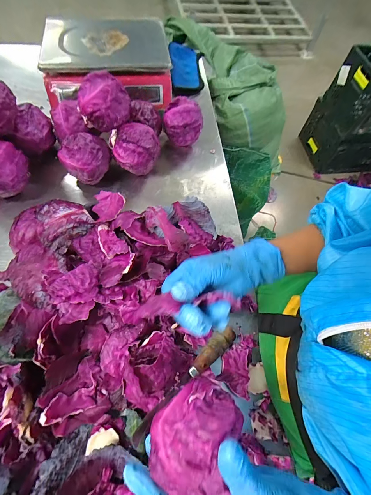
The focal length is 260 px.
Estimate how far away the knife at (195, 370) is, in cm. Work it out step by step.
Opposite edges: (231, 328), (131, 444)
True span parallel to the image plane ≈ 22.6 cm
Span in pixels = sqrt((231 - 131)^2 + (444 - 328)^2) = 153 px
Distance from the camera = focal length * true span / span in pixels = 260 * 22.6 / 153 = 38.4 cm
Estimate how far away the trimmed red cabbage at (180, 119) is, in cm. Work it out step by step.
Opposite edges: (183, 96), (183, 147)
True span parallel to the image plane ≈ 12.0 cm
Span in pixels = 147 - 96 = 51 px
Distance from the camera = focal length * true span / span in pixels = 260 * 12.0 / 51 = 61.2 cm
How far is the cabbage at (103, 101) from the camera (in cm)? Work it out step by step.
Opposite edges: (102, 71), (102, 132)
True span parallel to the image plane ≈ 11.9 cm
Span in pixels = 132 - 71 = 61 px
Distance from the camera = focal length * true span / span in pixels = 260 * 11.9 / 61 = 50.7 cm
